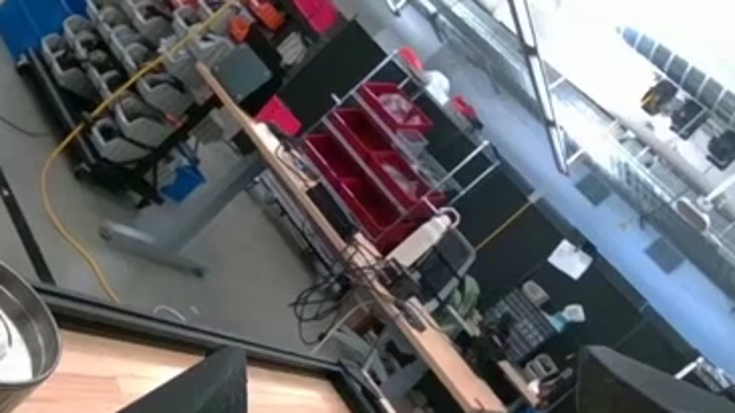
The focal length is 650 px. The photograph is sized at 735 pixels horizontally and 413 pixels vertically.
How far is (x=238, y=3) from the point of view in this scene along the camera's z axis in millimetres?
3418

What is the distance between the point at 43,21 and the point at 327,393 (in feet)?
12.348

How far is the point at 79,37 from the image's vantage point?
12.241ft

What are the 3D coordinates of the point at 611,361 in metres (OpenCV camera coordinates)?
(0.036, 0.023, 0.096)

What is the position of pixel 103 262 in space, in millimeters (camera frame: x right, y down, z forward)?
(-1232, 265, 3009)

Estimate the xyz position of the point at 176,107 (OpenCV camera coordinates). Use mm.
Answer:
(-1067, -542, 3677)

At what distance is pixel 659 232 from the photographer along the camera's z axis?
482.7 cm

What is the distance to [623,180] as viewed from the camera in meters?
4.898

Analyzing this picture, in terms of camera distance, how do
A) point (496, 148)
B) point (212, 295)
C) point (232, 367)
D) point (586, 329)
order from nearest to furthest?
point (232, 367)
point (212, 295)
point (586, 329)
point (496, 148)

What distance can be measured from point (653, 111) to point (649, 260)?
42.09 inches

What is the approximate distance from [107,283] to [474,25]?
11.495 feet

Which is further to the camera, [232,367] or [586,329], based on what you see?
[586,329]

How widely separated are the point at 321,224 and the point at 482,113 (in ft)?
9.343

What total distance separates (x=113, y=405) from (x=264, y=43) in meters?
3.122

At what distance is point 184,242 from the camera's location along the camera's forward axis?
12.044ft

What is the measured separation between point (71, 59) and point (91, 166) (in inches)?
24.84

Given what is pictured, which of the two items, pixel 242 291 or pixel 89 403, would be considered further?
pixel 242 291

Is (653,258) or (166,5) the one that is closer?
(166,5)

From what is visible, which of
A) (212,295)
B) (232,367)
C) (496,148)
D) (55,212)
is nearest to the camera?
(232,367)

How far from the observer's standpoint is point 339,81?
4.641 m

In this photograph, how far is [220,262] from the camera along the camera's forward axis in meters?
4.209

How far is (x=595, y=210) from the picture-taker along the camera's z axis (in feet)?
16.268

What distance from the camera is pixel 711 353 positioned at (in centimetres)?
454.0
